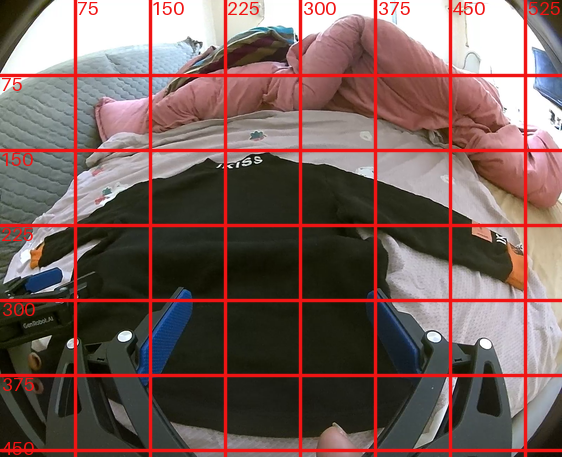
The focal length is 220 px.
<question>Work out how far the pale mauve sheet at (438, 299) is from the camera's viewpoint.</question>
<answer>17.6 cm</answer>
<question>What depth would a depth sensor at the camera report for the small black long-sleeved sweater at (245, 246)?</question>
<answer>22.5 cm</answer>
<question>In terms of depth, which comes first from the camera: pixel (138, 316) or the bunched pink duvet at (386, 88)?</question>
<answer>pixel (138, 316)</answer>
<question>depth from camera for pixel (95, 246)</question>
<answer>25.0 cm</answer>
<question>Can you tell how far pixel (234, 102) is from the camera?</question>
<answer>56.6 cm</answer>
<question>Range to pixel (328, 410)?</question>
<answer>11.6 cm</answer>
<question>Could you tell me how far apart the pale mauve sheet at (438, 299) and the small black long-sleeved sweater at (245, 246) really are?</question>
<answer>22.0 cm</answer>
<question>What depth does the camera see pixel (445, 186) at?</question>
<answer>32.8 cm</answer>
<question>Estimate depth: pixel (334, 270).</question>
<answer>19.7 cm</answer>
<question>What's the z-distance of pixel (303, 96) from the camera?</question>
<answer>52.3 cm</answer>
